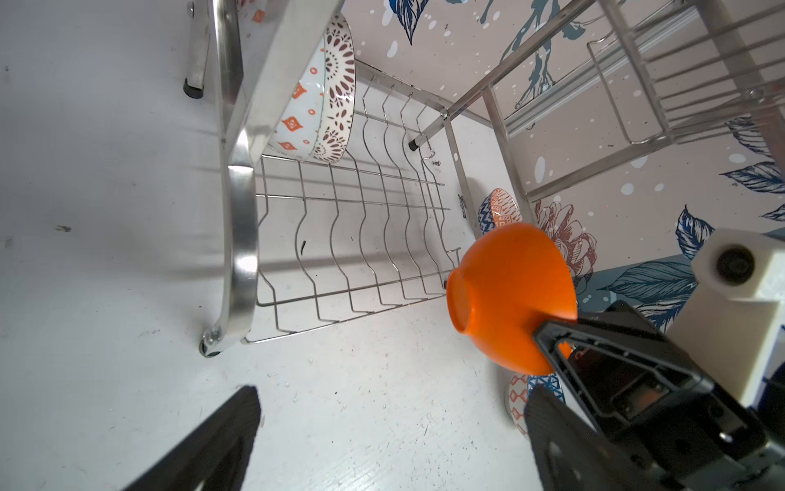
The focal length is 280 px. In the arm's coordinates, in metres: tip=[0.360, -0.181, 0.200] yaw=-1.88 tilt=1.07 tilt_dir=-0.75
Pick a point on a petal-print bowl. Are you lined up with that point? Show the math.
Petal-print bowl: pixel (339, 50)
Where the gripper would land if lowered straight down: (245, 391)
Gap right in the picture ≈ -0.018 m, after correcting for the viewing angle (in raw pixels, the point is right of the landing spot)
Gap up in the picture ≈ 0.204 m
Picture right, in the arm's axes = (cos(yaw), sin(yaw)) = (cos(-1.88), sin(-1.88)) = (-0.304, -0.953)
Picture up, in the arm's axes = (-sin(yaw), cos(yaw)) = (0.953, -0.304)
Move = gap right × picture right + gap up × picture up = -0.018 × (-0.304, -0.953) + 0.204 × (0.953, -0.304) = (0.200, -0.045) m
Goal = tip + move = (0.360, -0.181) + (0.200, -0.045) = (0.560, -0.226) m
Distance to move = √(0.200² + (-0.045)²) = 0.205 m
Lined up (within 0.02 m)? 0.205 ≥ 0.02, so no
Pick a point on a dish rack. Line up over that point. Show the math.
Dish rack: pixel (407, 271)
Where the gripper would land if lowered straight down: (245, 391)
Gap right in the picture ≈ 0.177 m
Gap up in the picture ≈ 0.134 m
Picture right, in the arm's axes = (cos(yaw), sin(yaw)) = (cos(-1.88), sin(-1.88)) = (-0.304, -0.953)
Picture up, in the arm's axes = (-sin(yaw), cos(yaw)) = (0.953, -0.304)
Move = gap right × picture right + gap up × picture up = 0.177 × (-0.304, -0.953) + 0.134 × (0.953, -0.304) = (0.074, -0.209) m
Goal = tip + move = (0.360, -0.181) + (0.074, -0.209) = (0.434, -0.390) m
Distance to move = √(0.074² + (-0.209)²) = 0.222 m
Lined up already (within 0.02 m)? 0.222 ≥ 0.02, so no
